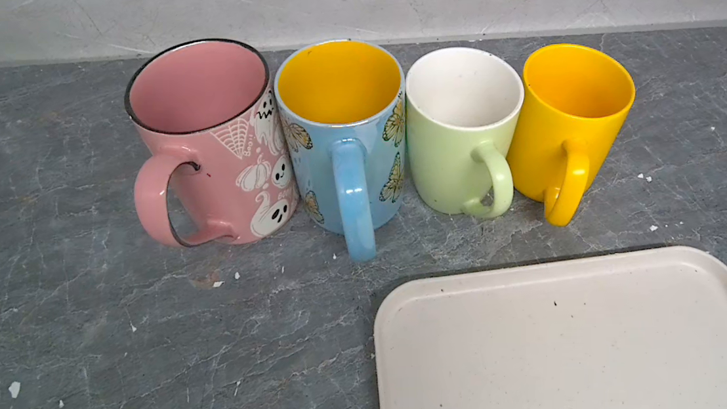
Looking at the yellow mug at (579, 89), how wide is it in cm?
7.1

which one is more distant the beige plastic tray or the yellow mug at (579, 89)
yellow mug

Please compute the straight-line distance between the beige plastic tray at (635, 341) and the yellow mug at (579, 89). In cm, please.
18.4

